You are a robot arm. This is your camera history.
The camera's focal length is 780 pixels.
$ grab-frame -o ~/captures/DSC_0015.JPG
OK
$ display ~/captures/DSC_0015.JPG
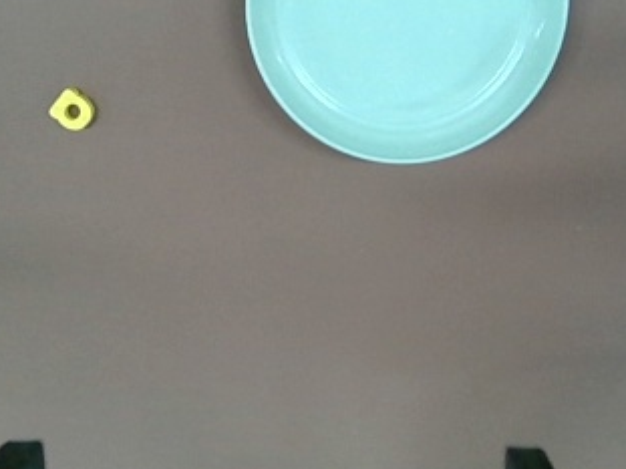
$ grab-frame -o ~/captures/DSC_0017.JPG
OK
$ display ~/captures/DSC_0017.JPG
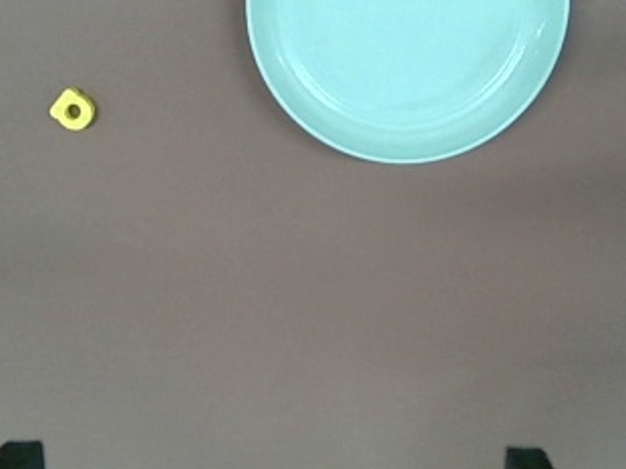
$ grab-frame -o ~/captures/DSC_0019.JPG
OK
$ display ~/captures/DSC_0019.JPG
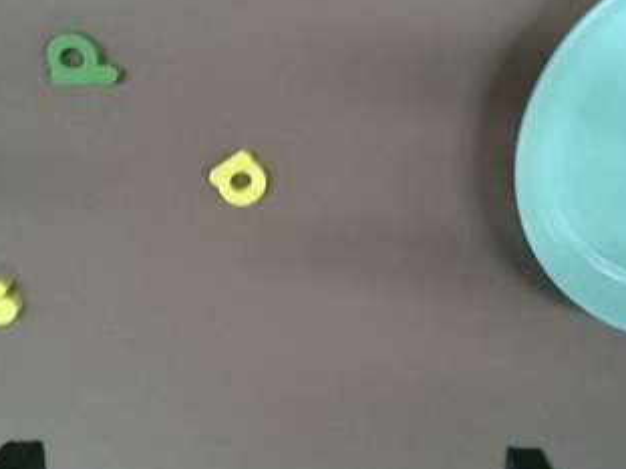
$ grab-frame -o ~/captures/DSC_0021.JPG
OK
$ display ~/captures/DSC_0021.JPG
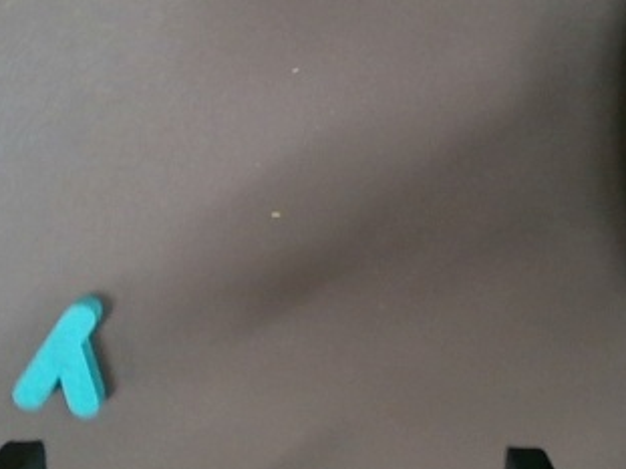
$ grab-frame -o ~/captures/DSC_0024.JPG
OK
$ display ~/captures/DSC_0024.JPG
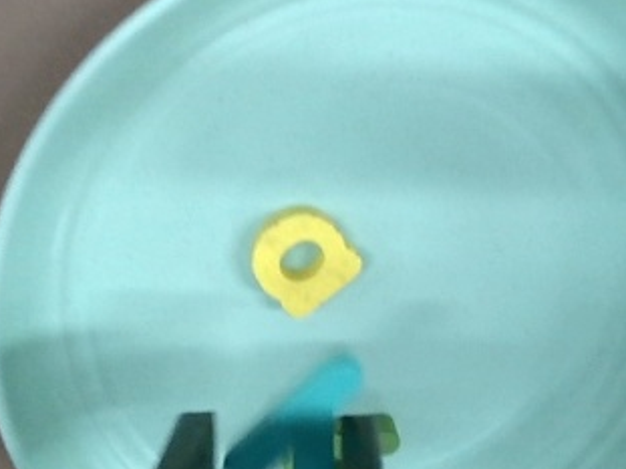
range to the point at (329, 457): 0.216 meters.
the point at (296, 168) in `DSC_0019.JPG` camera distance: 0.394 meters.
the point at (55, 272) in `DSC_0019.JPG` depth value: 0.425 meters.
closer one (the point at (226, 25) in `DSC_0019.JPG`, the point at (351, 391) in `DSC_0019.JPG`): The point at (226, 25) in `DSC_0019.JPG`.
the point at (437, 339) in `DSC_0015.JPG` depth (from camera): 0.592 meters.
